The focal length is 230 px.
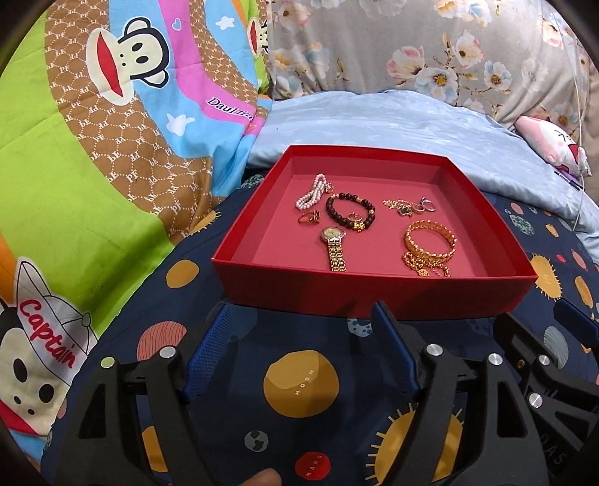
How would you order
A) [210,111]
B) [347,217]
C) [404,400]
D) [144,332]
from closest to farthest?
[404,400], [144,332], [347,217], [210,111]

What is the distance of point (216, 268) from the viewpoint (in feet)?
0.471

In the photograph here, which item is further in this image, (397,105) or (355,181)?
(397,105)

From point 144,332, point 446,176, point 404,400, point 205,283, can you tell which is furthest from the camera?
point 446,176

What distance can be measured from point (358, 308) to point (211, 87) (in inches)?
21.82

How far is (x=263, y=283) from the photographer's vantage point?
144 mm

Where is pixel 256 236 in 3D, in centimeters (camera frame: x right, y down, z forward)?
(-4.1, -0.6, 21.4)

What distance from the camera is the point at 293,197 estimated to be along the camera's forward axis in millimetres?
287

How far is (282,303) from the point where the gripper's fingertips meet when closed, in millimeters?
30

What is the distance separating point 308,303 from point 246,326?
0.160ft

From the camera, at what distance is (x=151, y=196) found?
23.3 centimetres

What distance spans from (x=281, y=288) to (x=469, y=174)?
13.46 inches

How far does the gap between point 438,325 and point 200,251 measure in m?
0.227

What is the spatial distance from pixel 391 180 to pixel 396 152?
0.043 metres

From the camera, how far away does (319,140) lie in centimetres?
36.3

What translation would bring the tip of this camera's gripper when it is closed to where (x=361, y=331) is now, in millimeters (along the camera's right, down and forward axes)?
(43, 27, 16)

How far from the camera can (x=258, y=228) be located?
0.218 metres

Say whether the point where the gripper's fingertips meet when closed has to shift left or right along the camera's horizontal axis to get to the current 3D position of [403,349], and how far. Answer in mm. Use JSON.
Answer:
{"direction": "right", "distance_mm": 38}

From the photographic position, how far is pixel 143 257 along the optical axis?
0.203 meters

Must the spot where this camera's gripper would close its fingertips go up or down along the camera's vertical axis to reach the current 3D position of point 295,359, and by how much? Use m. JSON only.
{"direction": "down", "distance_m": 0.040}

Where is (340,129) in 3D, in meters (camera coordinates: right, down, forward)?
(0.083, -0.230, 0.420)

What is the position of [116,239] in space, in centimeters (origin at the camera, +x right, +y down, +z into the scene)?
(-17.6, -0.4, 17.1)

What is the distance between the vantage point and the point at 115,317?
15.9 cm

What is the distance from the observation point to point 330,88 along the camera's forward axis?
2.982ft

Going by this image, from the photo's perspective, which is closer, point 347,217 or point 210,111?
point 347,217

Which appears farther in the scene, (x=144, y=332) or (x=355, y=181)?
(x=355, y=181)

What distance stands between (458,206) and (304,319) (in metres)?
0.237
